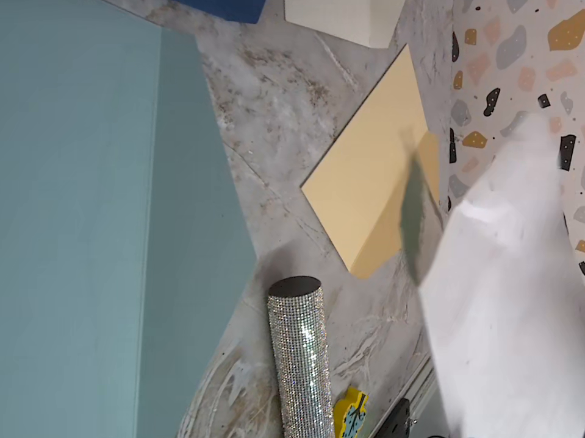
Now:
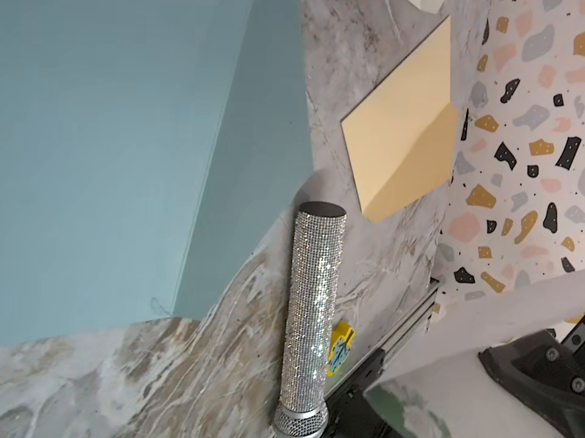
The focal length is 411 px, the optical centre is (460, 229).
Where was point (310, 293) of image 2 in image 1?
[299, 377]
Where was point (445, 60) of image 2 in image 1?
[411, 90]
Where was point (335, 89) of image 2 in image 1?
[285, 156]
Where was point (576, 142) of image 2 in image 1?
[571, 140]
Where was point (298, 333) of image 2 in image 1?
[294, 421]
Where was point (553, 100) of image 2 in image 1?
[538, 102]
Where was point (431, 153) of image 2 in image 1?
[418, 188]
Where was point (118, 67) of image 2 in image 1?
out of view
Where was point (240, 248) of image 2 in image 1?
[207, 353]
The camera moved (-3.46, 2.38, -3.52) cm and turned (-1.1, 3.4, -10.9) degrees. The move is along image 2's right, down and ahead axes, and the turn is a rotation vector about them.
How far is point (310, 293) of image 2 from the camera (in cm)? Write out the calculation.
In image 1: (299, 377)
Lens distortion: small, but non-square pixels can throw off triangulation
Depth ≈ 34.8 cm
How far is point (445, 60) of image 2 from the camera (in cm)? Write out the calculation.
In image 1: (411, 90)
Lens distortion: small, but non-square pixels can throw off triangulation
Depth ≈ 49.8 cm
